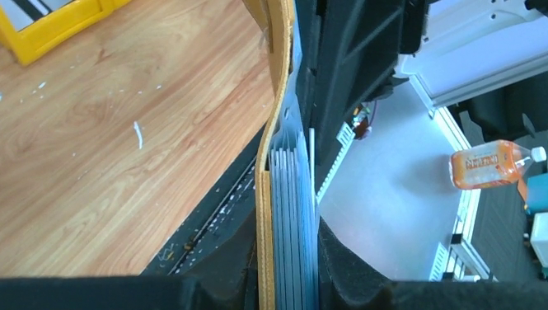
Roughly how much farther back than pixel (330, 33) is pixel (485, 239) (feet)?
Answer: 9.1 ft
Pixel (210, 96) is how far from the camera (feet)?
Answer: 1.7 ft
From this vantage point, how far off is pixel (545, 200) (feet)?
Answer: 11.5 ft
